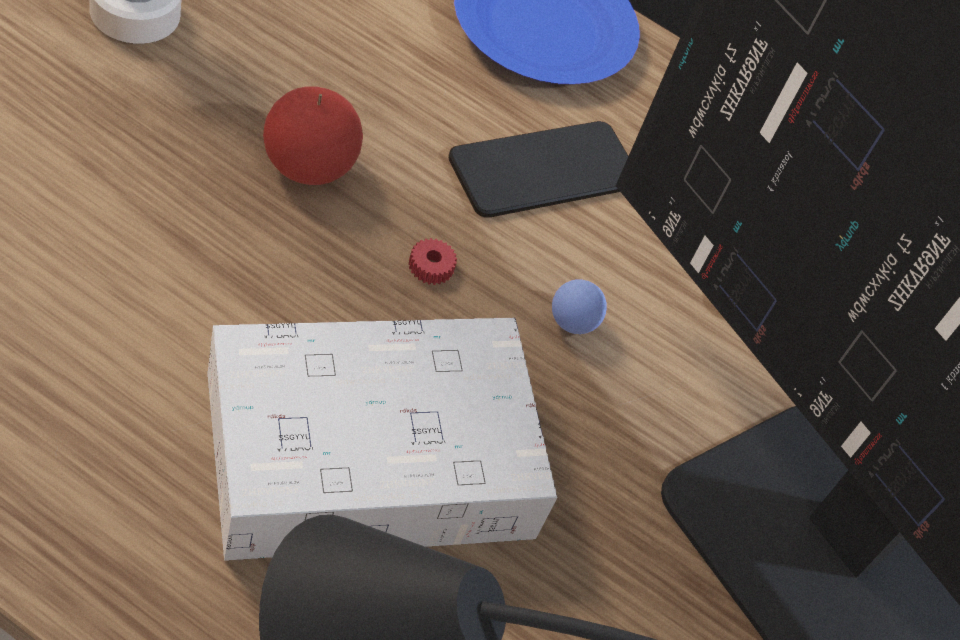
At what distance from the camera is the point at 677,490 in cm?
107.8

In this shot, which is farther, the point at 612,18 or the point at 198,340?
the point at 612,18

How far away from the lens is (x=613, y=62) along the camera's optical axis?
1.326 m

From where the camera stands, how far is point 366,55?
128.6 centimetres

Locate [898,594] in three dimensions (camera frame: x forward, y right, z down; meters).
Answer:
(1.066, 0.304, 0.200)

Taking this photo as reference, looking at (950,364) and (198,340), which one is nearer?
(950,364)

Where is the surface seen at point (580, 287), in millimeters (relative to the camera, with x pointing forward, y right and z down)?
(1128, 77, -25)

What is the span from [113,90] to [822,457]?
64.0 cm

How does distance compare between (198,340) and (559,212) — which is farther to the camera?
(559,212)

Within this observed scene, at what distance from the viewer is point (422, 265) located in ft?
3.759

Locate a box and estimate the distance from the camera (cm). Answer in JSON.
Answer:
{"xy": [376, 431], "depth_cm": 99.0}

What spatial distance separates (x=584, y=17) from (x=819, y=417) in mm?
514

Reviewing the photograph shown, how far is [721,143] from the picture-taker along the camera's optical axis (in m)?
1.005

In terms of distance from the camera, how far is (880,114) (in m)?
0.876

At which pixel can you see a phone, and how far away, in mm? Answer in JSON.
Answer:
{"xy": [539, 168], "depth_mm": 1240}

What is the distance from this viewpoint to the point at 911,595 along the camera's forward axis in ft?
3.502

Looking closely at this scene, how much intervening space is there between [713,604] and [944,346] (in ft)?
0.859

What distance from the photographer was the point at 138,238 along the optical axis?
1.119m

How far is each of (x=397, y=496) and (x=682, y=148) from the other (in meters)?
0.320
